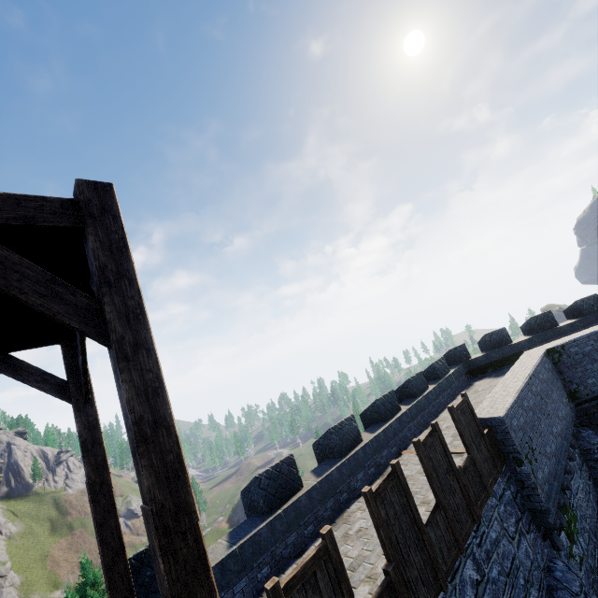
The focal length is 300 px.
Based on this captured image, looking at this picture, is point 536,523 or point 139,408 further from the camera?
point 536,523

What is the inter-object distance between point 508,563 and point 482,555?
1157 millimetres

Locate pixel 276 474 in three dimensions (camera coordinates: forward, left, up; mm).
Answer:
(8180, 626, -4793)

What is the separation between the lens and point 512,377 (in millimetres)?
11688

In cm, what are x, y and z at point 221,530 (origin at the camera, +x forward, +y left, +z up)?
(7269, 1874, -5622)

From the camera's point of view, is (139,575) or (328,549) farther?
(139,575)

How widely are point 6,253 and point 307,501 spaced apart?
863cm

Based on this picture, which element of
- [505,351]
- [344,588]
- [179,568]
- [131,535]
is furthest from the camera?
[131,535]

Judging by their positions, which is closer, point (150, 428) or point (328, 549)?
point (150, 428)

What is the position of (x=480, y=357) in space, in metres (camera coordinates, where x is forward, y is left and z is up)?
(17.95, -10.91, -3.51)

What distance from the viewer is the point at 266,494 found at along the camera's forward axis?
7820mm

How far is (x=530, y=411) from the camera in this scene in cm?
991

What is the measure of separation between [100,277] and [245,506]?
8335 millimetres

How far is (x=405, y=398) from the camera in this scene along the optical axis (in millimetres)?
14203

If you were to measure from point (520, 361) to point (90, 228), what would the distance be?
54.0 ft

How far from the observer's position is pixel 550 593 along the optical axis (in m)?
7.40

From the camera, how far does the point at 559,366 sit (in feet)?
45.5

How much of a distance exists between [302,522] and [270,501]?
1015 millimetres

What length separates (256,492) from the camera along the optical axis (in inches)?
310

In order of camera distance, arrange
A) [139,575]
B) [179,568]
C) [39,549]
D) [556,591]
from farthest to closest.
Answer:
[39,549], [556,591], [139,575], [179,568]

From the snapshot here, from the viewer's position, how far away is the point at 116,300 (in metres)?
2.68

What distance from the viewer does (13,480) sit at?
244 ft

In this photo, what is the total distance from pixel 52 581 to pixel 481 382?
296 ft
